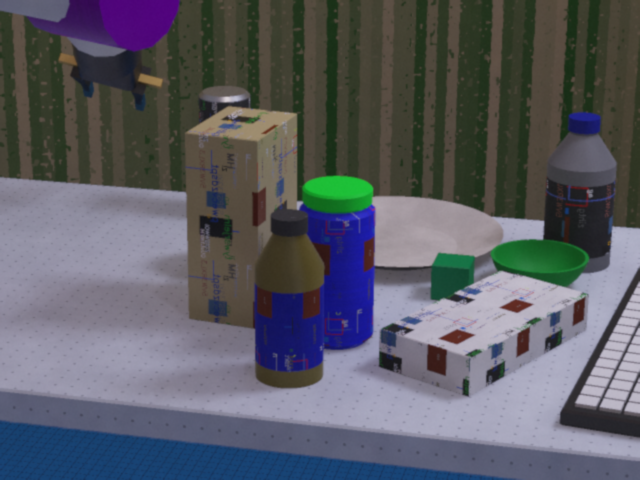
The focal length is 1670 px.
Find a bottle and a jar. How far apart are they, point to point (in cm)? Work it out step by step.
Bottle: pixel (289, 305), depth ≈ 132.5 cm
Jar: pixel (344, 255), depth ≈ 138.9 cm
Difference across the image ≈ 5.9 cm
Depth difference = 138.9 - 132.5 = 6.4 cm
Distance = √(difference across the image² + depth difference²) = √(5.9² + 6.4²) = 8.7 cm
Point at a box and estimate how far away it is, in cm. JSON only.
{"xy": [482, 332], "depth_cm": 137.2}
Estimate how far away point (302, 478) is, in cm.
317.2
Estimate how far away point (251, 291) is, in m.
1.455
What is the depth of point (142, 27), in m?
1.498
